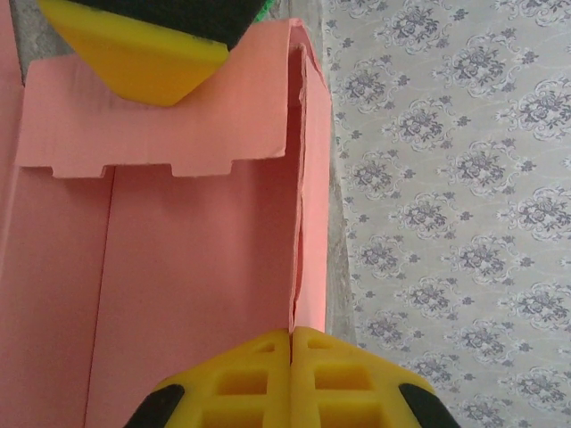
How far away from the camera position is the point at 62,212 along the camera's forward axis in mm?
127

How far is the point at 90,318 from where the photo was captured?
0.141 m

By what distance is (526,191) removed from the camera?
400 millimetres

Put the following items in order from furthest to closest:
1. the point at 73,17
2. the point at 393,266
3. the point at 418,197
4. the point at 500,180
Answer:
the point at 393,266
the point at 418,197
the point at 500,180
the point at 73,17

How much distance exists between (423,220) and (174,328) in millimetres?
394

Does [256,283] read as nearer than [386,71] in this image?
Yes

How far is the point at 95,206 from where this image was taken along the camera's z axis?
0.140 m

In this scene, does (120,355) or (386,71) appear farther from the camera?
(386,71)

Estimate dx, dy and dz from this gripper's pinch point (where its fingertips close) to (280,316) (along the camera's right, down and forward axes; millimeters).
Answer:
(-3, 2, 33)

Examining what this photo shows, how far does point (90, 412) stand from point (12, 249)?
78 mm

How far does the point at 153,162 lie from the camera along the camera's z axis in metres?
0.095

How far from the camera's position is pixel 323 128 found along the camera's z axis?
115 mm

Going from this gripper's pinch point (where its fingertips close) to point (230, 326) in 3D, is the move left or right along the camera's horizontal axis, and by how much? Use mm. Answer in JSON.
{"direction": "left", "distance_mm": 22}

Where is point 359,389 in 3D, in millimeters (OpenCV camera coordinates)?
(15, 36, 72)

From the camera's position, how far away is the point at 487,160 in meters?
0.409

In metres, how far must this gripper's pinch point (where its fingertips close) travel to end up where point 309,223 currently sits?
0.034

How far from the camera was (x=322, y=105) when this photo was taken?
11.3 centimetres

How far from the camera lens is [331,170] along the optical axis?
42.4 cm

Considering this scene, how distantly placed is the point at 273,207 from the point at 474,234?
390mm

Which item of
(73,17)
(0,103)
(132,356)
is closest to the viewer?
(73,17)

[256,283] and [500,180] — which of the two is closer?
[256,283]

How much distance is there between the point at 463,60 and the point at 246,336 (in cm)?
40.8

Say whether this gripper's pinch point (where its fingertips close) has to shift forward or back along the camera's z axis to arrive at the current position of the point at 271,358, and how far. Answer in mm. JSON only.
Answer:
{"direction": "back", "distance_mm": 19}

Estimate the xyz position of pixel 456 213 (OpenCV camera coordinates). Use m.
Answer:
(0.215, -0.001, 0.439)

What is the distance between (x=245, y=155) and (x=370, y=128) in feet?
1.312

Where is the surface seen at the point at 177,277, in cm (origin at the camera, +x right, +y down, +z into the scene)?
(-4.3, 2.5, 13.6)

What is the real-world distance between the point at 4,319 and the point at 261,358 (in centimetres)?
9.4
